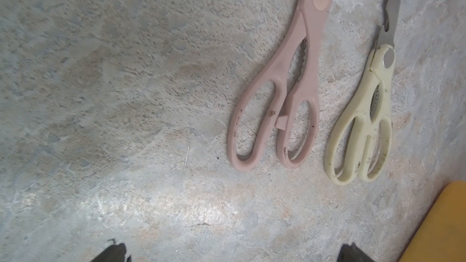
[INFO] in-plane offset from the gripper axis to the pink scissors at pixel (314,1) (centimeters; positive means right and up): 5.3, 8.7
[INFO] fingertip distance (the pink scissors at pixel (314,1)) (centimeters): 14.9
